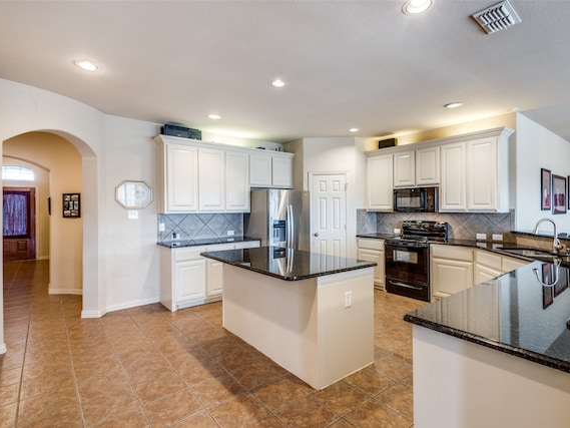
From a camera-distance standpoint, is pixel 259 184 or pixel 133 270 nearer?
pixel 133 270

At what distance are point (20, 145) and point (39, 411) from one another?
16.4 feet

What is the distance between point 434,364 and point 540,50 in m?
2.52

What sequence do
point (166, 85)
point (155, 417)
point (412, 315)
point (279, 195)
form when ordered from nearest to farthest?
point (412, 315) → point (155, 417) → point (166, 85) → point (279, 195)

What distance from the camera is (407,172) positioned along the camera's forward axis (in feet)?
15.8

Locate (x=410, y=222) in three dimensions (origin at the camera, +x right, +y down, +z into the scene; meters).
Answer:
(2.08, 0.13, 5.02)

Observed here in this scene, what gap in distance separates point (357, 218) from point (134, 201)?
11.5 ft

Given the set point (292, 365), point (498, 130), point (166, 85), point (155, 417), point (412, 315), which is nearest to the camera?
point (412, 315)

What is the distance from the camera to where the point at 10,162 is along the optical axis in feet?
25.1

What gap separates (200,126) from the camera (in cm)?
468

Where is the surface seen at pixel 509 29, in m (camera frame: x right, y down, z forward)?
(1.53, -1.25, 2.03)

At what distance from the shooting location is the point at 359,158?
17.5 feet

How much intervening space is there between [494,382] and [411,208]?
12.8ft

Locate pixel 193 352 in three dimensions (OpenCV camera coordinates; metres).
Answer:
(-0.85, 1.31, 2.96)

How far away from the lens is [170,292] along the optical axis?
4.17 m

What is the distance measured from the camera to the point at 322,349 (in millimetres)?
2287

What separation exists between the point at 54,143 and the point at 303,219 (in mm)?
4359

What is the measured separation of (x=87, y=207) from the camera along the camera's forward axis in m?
4.07

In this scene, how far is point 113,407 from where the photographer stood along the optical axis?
2.18 metres

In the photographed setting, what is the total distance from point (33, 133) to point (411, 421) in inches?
271

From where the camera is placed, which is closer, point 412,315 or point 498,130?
point 412,315

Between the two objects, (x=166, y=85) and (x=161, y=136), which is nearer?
(x=166, y=85)

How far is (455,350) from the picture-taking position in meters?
1.20
